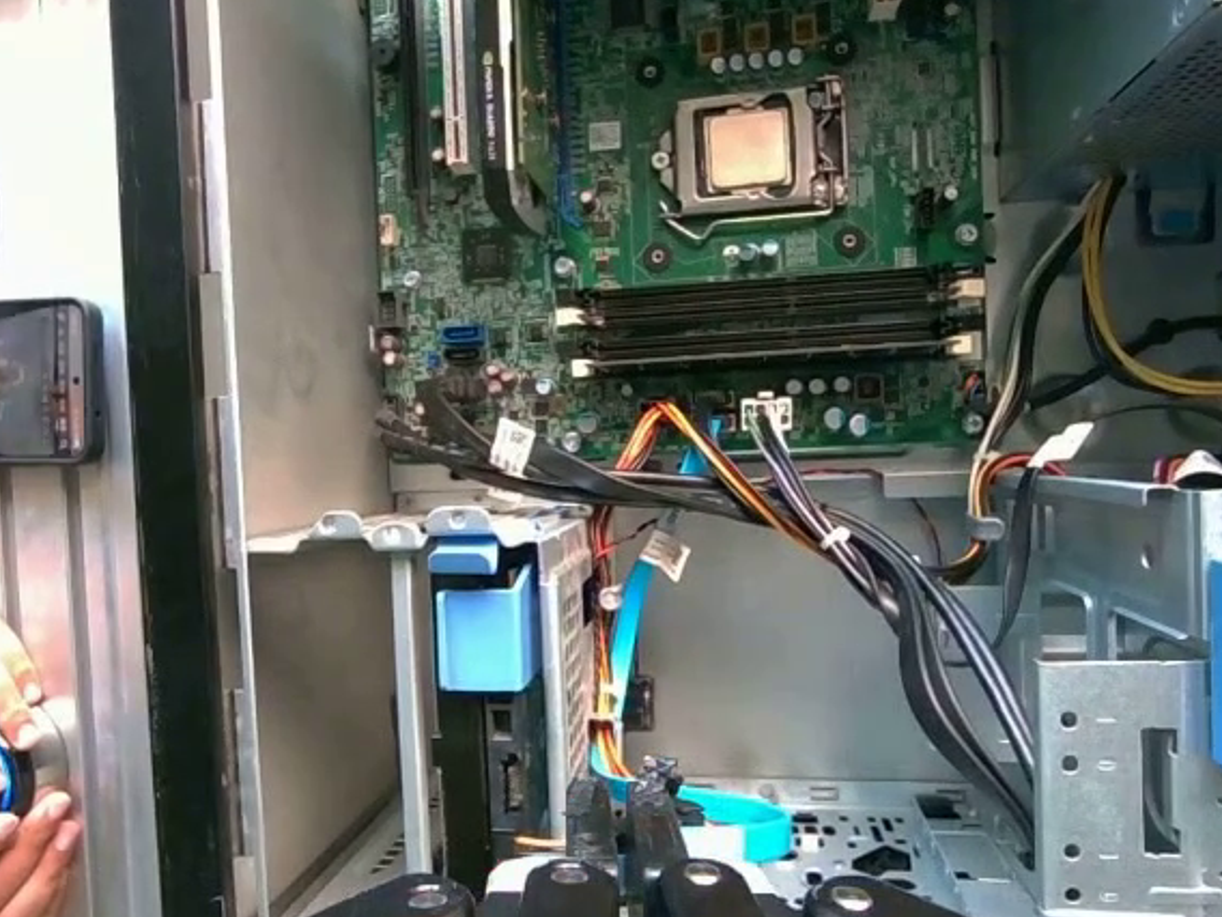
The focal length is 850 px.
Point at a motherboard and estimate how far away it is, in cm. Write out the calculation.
Position in the image: (683, 179)
Endpoints: (379, 207), (982, 207)
Apparent size = 982 - 379 = 603 px
Actual size ≈ 24.3 cm
Distance from the camera = focal length · actual size / apparent size = 850 · 24.3 / 603 = 34.3 cm
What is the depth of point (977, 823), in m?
0.335
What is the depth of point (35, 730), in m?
0.410
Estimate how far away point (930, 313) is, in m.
0.321
